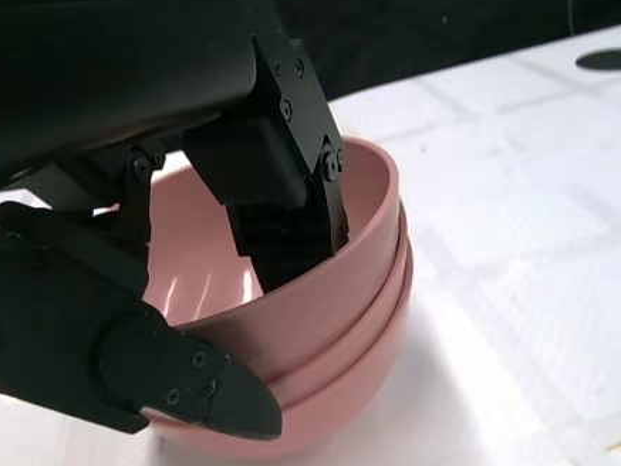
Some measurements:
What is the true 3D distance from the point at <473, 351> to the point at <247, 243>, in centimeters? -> approx 13.1 cm
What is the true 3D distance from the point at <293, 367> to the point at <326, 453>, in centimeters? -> approx 7.5 cm
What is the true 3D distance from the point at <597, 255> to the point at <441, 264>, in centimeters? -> approx 7.1 cm
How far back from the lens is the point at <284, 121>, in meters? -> About 0.112 m from the camera.
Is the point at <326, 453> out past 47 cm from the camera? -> No
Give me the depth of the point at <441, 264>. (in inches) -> I'd estimate 11.4 in.
